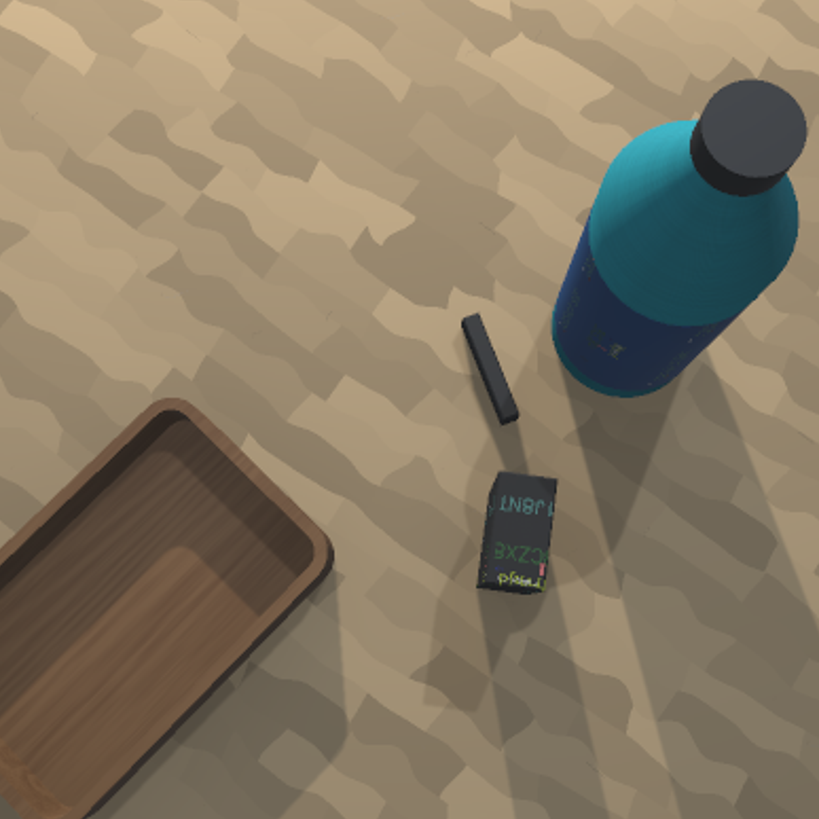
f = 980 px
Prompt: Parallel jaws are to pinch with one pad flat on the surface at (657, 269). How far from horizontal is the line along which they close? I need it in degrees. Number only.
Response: 28

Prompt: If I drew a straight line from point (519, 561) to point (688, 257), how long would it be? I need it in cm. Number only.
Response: 13.2

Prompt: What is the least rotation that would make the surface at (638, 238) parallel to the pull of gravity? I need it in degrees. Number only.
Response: 29

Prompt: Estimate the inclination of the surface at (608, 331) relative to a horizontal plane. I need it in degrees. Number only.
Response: 90

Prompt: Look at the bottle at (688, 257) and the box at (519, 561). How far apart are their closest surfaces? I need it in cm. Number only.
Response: 5.9

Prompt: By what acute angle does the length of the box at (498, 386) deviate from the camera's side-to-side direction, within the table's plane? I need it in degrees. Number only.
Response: 69

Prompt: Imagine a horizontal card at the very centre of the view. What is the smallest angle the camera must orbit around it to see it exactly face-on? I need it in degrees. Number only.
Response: 12

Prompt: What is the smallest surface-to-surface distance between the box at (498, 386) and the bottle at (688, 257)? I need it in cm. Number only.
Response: 3.0

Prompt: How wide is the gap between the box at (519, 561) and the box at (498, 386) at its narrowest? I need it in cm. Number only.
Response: 3.2

